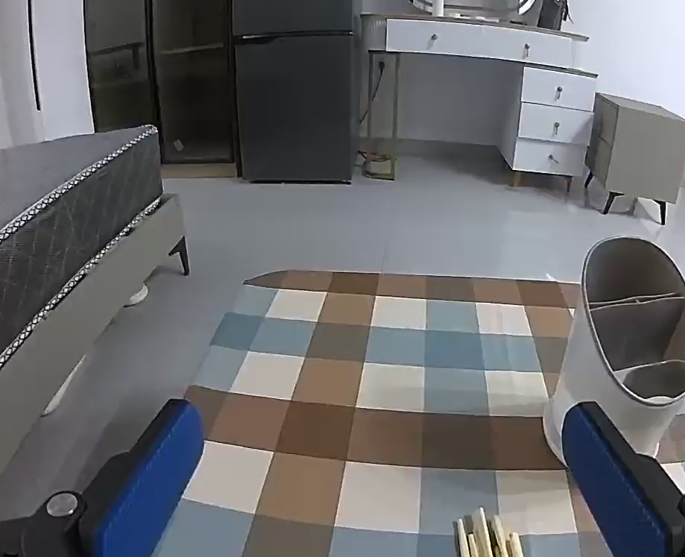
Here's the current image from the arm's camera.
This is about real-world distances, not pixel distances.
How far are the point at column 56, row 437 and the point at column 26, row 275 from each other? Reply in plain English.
Going straight from the point at column 56, row 437 to the point at column 26, row 275 covers 33.9 centimeters.
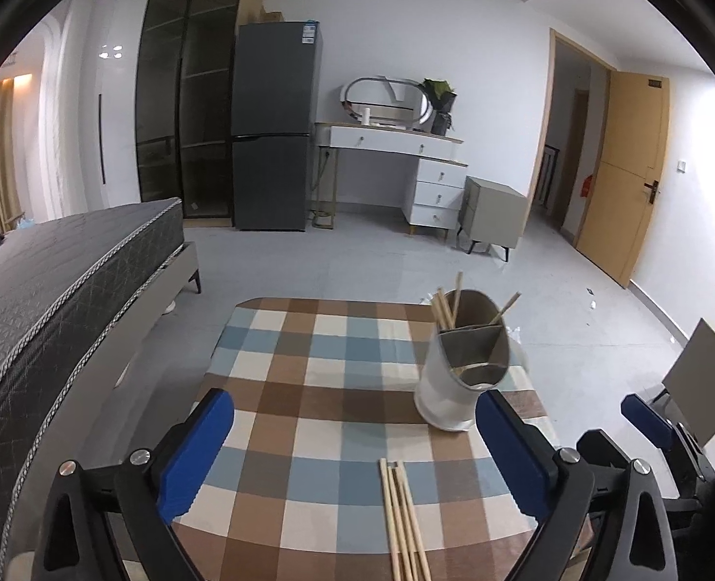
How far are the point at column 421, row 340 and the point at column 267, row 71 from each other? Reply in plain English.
Going straight from the point at column 421, row 340 to the point at column 267, row 71 covers 168.5 centimeters.
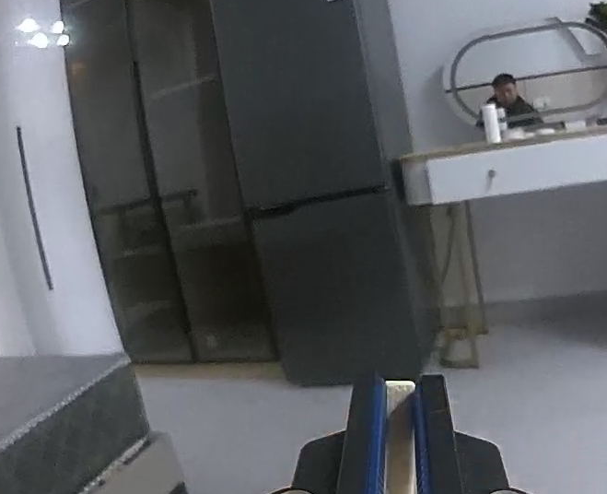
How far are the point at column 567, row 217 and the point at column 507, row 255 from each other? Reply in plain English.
Going straight from the point at column 567, row 217 to the point at column 507, row 255 covers 27.9 centimeters.
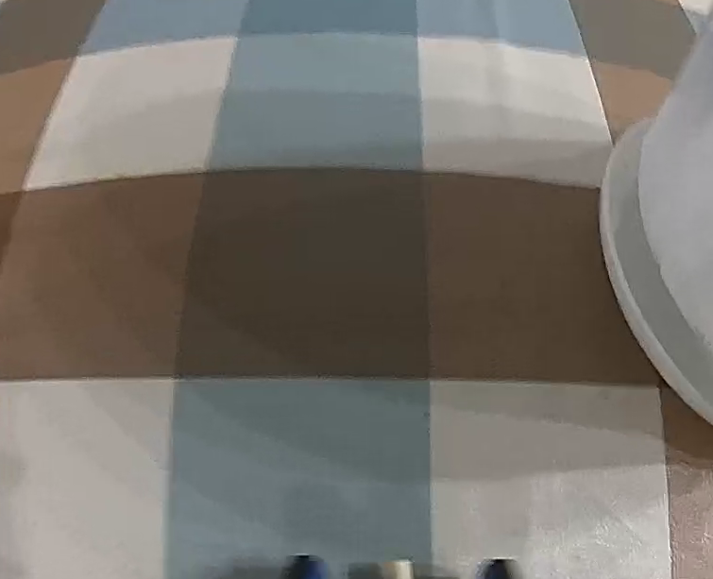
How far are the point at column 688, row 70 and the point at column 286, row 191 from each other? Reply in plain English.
Going straight from the point at column 688, row 70 to the point at column 286, row 191 covers 10.7 centimeters.
